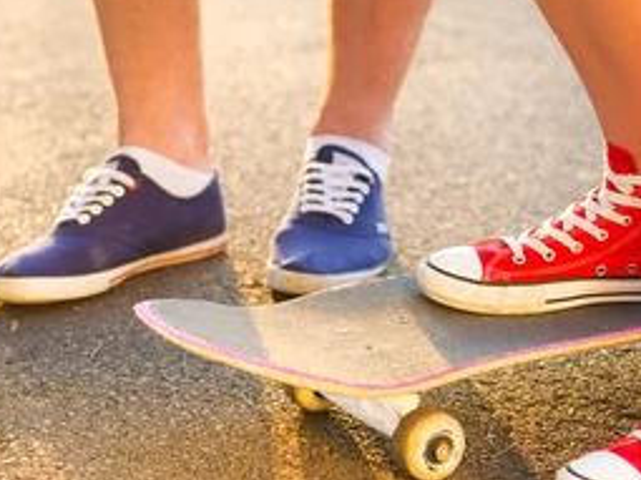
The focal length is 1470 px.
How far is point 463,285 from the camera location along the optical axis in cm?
207

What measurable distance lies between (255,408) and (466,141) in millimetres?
1331

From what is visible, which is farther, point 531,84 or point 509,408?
point 531,84

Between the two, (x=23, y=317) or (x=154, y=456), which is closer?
(x=154, y=456)

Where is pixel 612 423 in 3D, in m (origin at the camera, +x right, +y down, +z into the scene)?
(0.41, 0.26, 2.07)

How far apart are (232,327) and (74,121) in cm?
157

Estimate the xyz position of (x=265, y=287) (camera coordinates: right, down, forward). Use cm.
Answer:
(-10, 8, 256)

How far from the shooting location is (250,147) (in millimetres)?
3302

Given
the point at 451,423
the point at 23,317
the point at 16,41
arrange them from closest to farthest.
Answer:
the point at 451,423 < the point at 23,317 < the point at 16,41

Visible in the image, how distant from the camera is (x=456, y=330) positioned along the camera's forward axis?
2.03 m

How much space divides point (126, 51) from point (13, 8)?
2.05 metres

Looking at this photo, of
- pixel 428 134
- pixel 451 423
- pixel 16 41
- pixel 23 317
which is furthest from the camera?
pixel 16 41

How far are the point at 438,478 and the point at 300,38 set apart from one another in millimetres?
2410

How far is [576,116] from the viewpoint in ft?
11.3

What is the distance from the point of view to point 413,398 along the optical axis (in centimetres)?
190

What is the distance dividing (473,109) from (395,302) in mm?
1470

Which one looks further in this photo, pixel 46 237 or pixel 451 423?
pixel 46 237

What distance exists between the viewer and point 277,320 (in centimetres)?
210

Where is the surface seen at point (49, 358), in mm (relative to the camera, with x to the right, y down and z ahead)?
(-425, 185, 2298)

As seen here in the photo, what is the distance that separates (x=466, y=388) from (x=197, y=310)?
427mm

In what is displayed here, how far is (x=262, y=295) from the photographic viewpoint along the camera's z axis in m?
2.53

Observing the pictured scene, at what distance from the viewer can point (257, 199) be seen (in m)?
3.00

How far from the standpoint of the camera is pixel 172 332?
196 centimetres
